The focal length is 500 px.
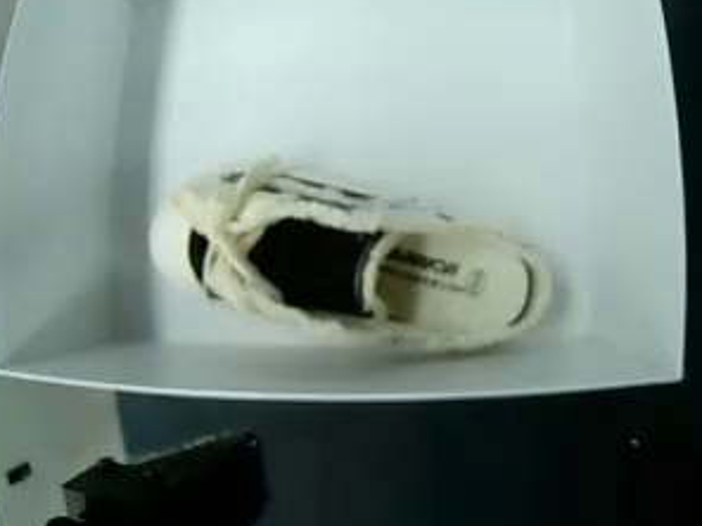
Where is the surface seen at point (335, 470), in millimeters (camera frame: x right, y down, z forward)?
(-15, 152, 350)

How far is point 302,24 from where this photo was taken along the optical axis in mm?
351

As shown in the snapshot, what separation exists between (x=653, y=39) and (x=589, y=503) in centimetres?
32.4

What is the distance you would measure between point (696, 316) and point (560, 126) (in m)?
0.18

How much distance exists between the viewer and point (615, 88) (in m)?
0.25

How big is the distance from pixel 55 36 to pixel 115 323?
22.5 cm

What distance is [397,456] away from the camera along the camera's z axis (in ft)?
1.12

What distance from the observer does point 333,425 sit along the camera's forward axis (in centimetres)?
35.0

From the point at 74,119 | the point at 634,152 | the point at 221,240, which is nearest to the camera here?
the point at 634,152

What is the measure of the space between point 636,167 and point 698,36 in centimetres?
20.4

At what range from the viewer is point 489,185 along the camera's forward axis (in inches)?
12.97

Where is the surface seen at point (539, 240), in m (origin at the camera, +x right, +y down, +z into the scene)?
(0.128, -0.016, 0.324)

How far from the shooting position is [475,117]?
330 millimetres

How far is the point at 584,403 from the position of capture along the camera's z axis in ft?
1.05

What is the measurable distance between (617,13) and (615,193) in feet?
0.35

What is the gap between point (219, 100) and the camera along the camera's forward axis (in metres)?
0.36

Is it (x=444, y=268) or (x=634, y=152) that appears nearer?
(x=634, y=152)

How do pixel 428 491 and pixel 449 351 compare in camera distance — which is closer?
pixel 449 351

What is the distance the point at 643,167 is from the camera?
216mm

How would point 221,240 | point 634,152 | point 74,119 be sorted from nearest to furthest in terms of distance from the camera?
1. point 634,152
2. point 221,240
3. point 74,119

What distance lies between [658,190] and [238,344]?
289mm

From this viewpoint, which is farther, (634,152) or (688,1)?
(688,1)

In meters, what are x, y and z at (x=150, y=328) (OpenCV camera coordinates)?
(-0.160, 0.050, 0.372)
